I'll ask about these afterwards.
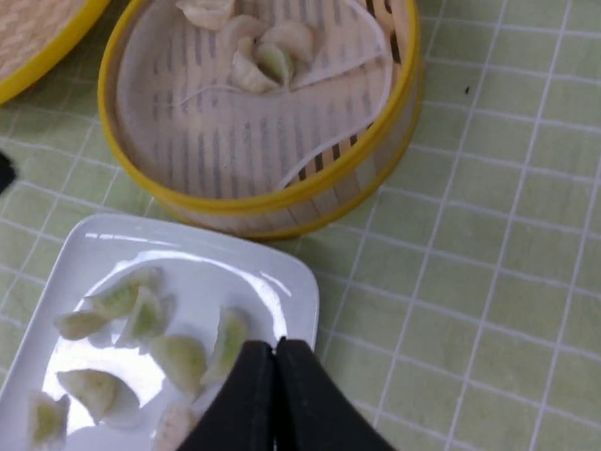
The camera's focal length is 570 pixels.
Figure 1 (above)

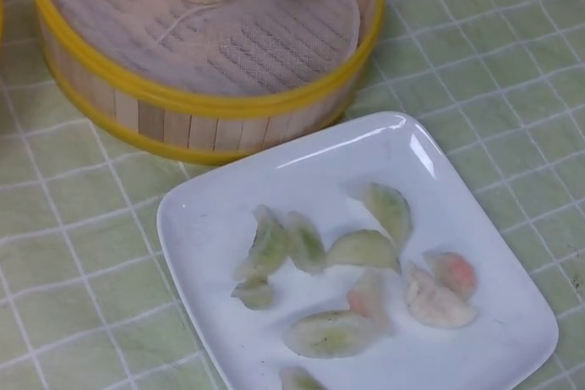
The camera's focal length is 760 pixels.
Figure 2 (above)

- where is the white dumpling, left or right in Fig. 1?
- left
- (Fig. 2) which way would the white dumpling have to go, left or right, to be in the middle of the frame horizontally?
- left
